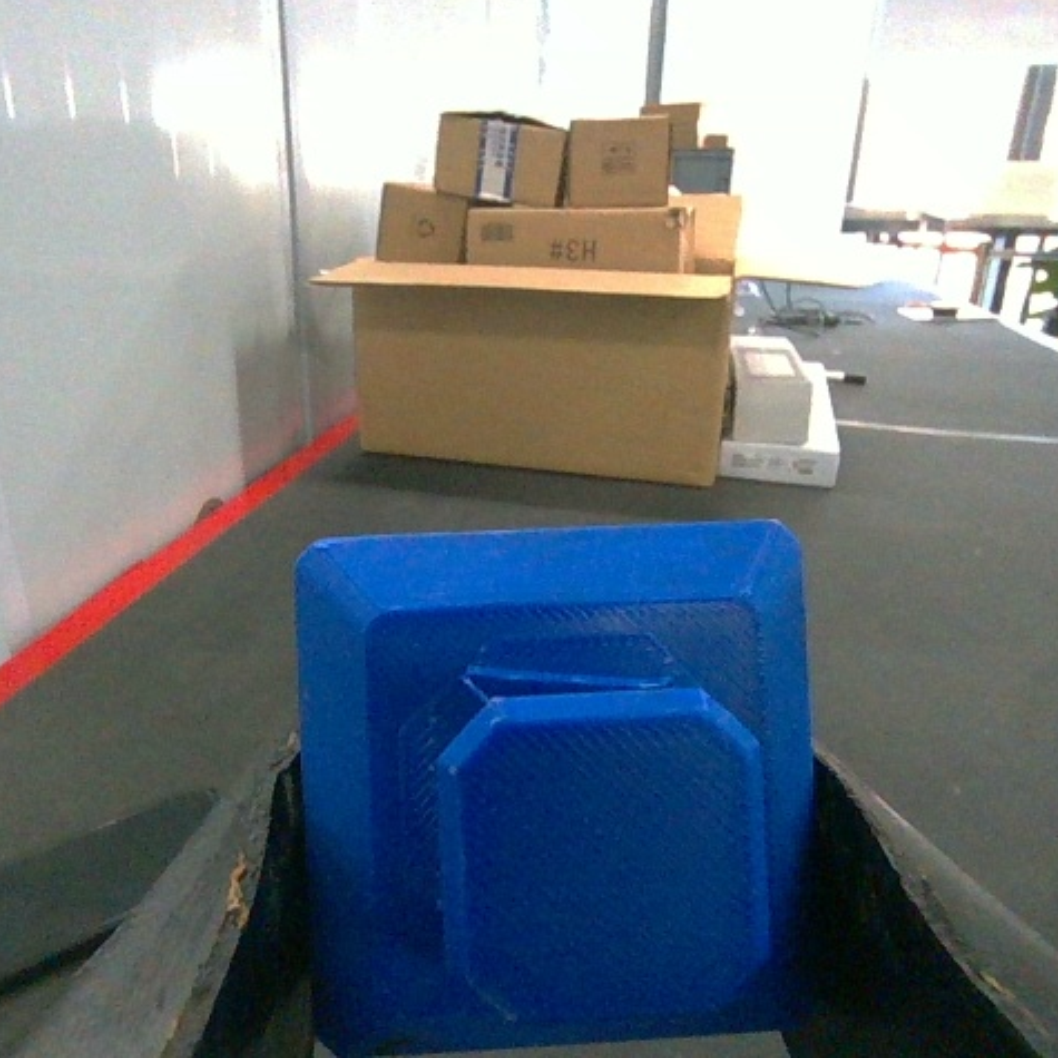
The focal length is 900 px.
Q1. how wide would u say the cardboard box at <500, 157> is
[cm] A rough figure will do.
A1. 10 centimeters

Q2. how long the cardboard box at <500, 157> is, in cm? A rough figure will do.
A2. 15 centimeters

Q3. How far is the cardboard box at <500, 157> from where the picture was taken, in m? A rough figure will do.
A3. 1.10 meters

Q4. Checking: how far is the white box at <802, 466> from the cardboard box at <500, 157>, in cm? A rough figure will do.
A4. 53 centimeters

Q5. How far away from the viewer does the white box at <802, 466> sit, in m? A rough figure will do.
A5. 1.11 meters

